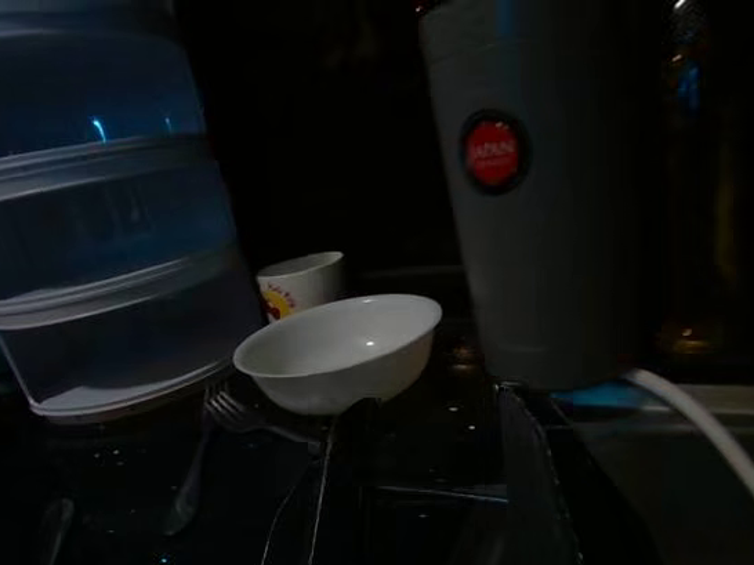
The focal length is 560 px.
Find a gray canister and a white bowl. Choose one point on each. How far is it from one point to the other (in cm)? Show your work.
Gray canister: pixel (532, 76), depth ≈ 30.5 cm
White bowl: pixel (330, 355), depth ≈ 46.1 cm
Difference across the image ≈ 20.6 cm
Depth difference = 46.1 − 30.5 = 15.6 cm
Distance = √(difference across the image² + depth difference²) = √(20.6² + 15.6²) = 25.8 cm
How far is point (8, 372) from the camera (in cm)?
53.9
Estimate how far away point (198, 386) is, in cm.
49.2
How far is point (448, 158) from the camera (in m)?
0.359
